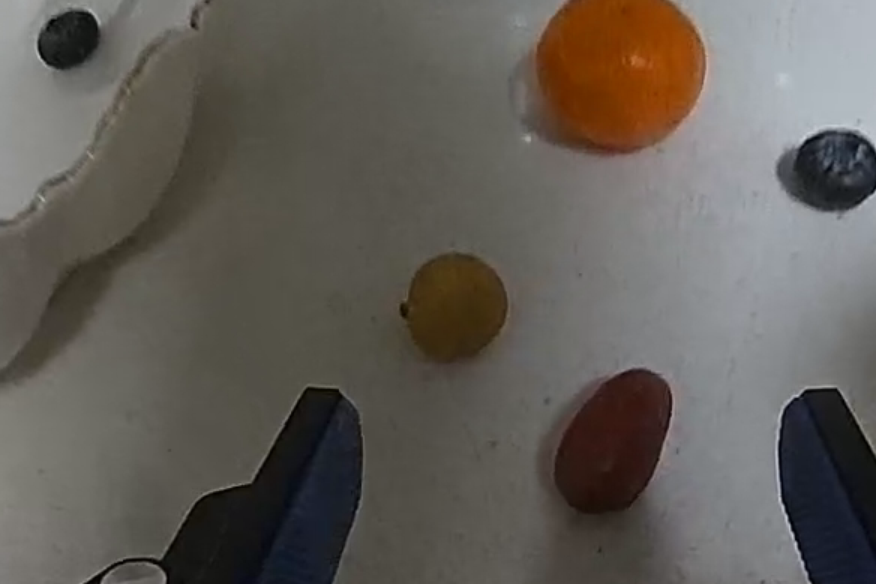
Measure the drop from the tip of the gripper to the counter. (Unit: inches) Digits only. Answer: 2.1
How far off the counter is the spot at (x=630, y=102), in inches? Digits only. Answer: 0.8
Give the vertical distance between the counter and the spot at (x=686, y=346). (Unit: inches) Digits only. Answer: 0.0
